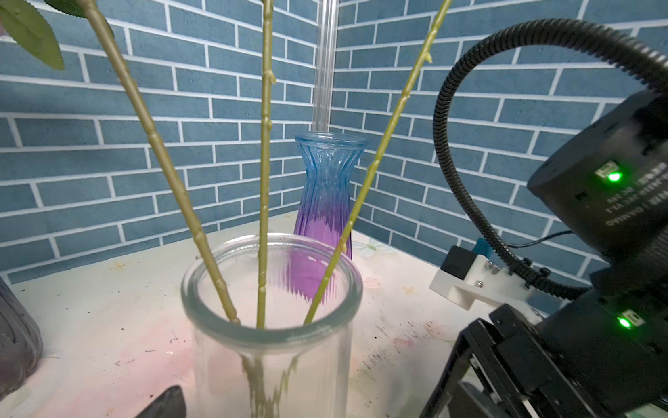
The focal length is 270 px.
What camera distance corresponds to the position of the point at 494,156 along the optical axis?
0.518 metres

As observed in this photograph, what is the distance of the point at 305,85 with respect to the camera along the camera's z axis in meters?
0.710

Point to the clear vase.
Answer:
(271,334)

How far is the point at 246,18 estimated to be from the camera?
555 millimetres

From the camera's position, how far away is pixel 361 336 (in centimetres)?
34.5

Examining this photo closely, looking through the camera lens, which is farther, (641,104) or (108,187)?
(108,187)

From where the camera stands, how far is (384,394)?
0.276m

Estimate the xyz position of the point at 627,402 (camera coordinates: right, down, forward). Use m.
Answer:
(0.144, 0.088, 0.134)

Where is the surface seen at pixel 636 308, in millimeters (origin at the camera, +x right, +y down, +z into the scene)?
(154, 48, 144)

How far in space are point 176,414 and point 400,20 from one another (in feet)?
2.229

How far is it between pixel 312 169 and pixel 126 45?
0.353 meters

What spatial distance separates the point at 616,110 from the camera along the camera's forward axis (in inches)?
6.01

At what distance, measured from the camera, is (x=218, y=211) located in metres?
0.612

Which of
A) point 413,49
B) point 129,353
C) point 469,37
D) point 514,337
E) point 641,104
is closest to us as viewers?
point 641,104

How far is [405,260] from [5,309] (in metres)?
0.552

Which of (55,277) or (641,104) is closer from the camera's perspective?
(641,104)

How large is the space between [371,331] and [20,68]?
56.7 centimetres

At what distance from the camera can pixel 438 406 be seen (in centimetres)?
18.1
